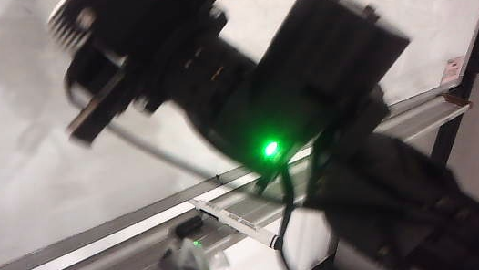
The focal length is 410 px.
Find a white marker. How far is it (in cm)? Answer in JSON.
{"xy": [254, 232], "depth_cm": 46.7}
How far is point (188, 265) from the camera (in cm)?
8.9
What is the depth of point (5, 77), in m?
0.322
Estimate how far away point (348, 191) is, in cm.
23.4
